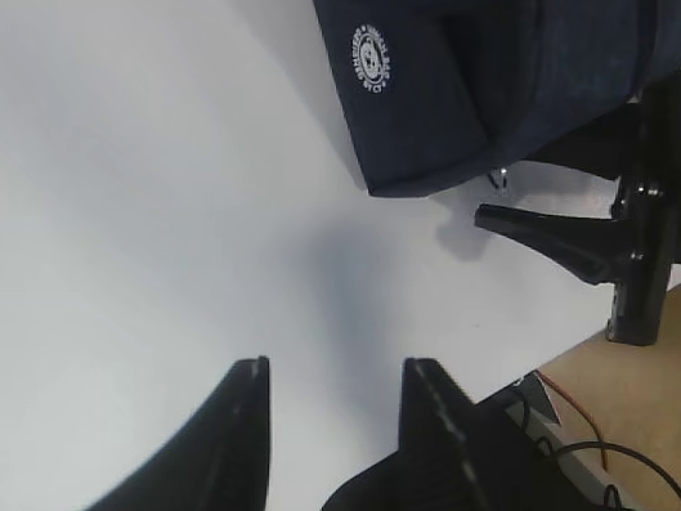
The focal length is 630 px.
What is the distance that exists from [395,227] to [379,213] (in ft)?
0.04

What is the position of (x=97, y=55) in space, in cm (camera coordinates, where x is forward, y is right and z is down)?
(35.3, -13.7, -11.2)

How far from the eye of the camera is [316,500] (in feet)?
1.23

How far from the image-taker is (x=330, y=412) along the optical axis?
0.38 meters

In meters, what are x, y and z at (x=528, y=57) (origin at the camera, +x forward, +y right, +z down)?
(0.227, 0.067, -0.071)

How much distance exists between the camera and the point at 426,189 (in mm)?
334

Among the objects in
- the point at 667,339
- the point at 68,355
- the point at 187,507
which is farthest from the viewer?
the point at 667,339

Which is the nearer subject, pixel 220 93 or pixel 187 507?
pixel 187 507

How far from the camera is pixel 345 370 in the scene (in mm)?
379

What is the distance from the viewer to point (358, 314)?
382 millimetres

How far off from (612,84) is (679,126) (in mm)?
56

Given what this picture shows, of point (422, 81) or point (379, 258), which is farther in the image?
point (379, 258)

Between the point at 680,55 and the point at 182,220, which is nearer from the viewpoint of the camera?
the point at 680,55

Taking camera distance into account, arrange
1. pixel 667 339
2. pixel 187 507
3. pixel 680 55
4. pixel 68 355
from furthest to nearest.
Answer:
pixel 667 339, pixel 68 355, pixel 680 55, pixel 187 507

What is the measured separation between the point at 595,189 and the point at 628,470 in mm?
1027

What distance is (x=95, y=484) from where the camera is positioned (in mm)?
346

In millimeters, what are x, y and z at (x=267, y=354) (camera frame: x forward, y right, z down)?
(368, -43, 58)

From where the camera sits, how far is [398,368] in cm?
38.7

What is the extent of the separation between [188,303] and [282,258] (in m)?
0.06

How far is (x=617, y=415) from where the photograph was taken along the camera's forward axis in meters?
1.27

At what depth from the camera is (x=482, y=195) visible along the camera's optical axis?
15.82 inches

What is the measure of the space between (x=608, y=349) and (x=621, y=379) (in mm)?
65

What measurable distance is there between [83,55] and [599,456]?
1174 mm
